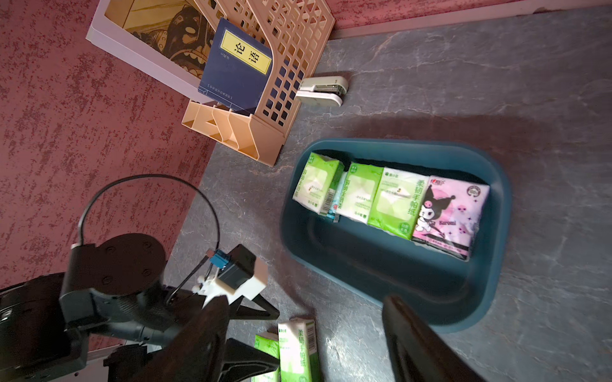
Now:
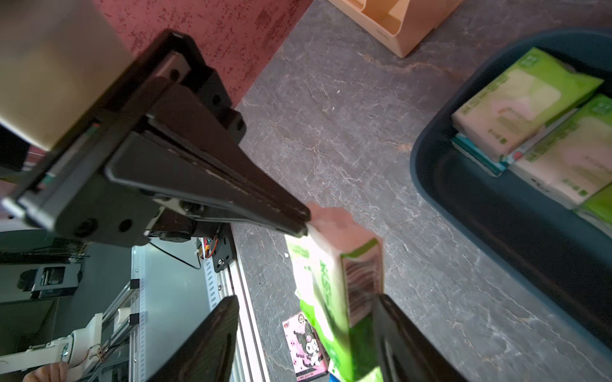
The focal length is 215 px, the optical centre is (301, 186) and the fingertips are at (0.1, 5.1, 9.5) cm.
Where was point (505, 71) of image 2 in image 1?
[304, 167]
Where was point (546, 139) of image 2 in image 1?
[342, 193]
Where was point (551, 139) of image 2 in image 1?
[343, 192]
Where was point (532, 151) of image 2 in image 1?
[339, 202]
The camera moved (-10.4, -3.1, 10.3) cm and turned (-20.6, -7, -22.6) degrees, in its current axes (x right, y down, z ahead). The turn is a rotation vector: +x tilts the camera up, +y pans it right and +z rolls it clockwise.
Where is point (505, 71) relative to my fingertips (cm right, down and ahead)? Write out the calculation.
In image 1: (304, 167)
Lens distortion: small
Without the rotation = (304, 167) rotated by (20.6, 7, 22.6) degrees = (356, 93)
Shift in x = 356 - 505 = -149 px
Pixels from centre = 356 - 301 = 55 px
Depth = (focal length * move right - pixels from centre * move ahead) / shift = (215 * (-10.4) - 55 * 10.3) / (-149) = (-2236 - 566.5) / (-149) = -2802.5 / (-149) = 18.8 cm
Right of the camera ~ 17.9 cm
Down from the camera ~ -9.4 cm
Offset = (right, down, depth) - fingertips = (17.9, -9.4, 18.8) - (0.1, 5.1, 9.5) = (17.8, -14.5, 9.3) cm
Would the fingertips close on that exact spot? no
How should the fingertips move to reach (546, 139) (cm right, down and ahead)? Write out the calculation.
In image 1: (342, 193)
Lens distortion: small
Without the rotation = (342, 193) rotated by (20.6, 7, 22.6) degrees = (381, 137)
Shift in x = 381 - 546 = -165 px
Pixels from centre = 381 - 301 = 80 px
Depth = (focal length * move right - pixels from centre * move ahead) / shift = (215 * (-10.4) - 80 * 10.3) / (-165) = (-2236 - 824) / (-165) = -3060 / (-165) = 18.5 cm
Right of the camera ~ 21.2 cm
Down from the camera ~ -3.8 cm
Offset = (right, down, depth) - fingertips = (21.2, -3.8, 18.5) - (0.1, 5.1, 9.5) = (21.1, -8.9, 9.0) cm
Would the fingertips close on that exact spot? no
